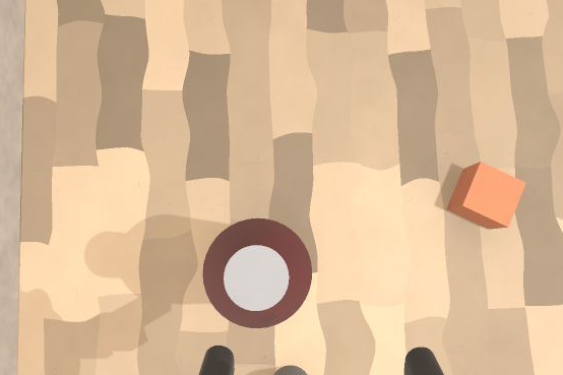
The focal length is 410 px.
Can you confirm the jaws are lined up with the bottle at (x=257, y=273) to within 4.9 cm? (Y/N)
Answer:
Y
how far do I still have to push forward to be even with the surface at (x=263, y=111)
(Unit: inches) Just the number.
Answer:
10.0
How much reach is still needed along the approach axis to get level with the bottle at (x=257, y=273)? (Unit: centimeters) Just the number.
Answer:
4.3
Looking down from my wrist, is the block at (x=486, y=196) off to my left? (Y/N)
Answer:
N
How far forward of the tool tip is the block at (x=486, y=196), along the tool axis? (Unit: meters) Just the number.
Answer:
0.205
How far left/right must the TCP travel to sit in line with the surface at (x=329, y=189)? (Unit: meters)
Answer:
right: 0.023
